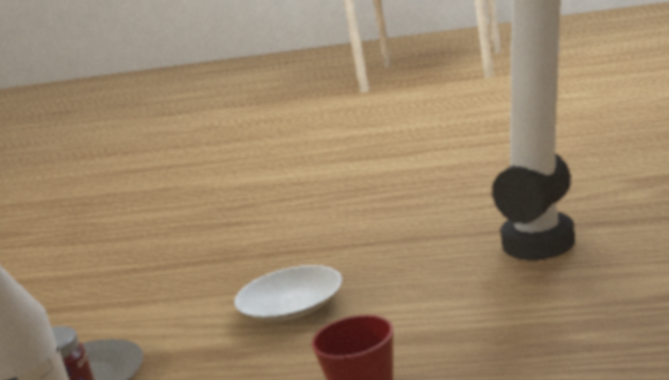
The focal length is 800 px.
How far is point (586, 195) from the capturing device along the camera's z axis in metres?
1.269

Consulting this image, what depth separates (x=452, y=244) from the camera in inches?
46.86

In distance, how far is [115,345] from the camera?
1.074 meters

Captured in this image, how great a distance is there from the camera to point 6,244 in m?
1.617

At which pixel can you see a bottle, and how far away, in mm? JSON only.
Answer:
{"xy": [16, 379], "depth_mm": 738}

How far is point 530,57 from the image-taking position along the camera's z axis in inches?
39.09
